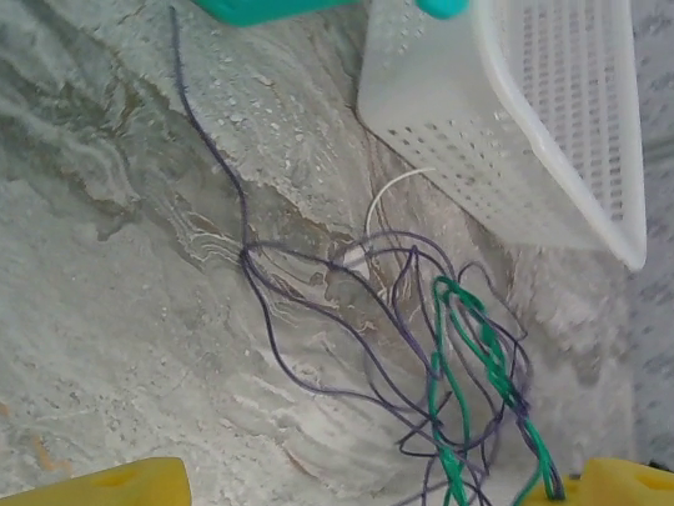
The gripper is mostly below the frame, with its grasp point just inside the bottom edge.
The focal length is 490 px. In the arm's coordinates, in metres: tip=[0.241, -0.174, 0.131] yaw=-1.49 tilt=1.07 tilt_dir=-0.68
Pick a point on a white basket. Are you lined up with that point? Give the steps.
White basket: at (512, 96)
Going straight down, the gripper lands at: (114, 457)
Gap right in the picture ≈ 0.096 m
Gap up in the picture ≈ 0.143 m
Picture right, in the arm's axes = (cos(yaw), sin(yaw)) = (cos(-1.49), sin(-1.49)) = (0.081, -0.997)
Picture up, in the arm's axes = (-sin(yaw), cos(yaw)) = (0.997, 0.081)
Move = gap right × picture right + gap up × picture up = 0.096 × (0.081, -0.997) + 0.143 × (0.997, 0.081) = (0.150, -0.084) m
New position = tip + move = (0.241, -0.174) + (0.150, -0.084) = (0.391, -0.258) m
Distance to move = √(0.150² + (-0.084)²) = 0.172 m
Lined up (within 0.02 m)? 0.172 ≥ 0.02, so no
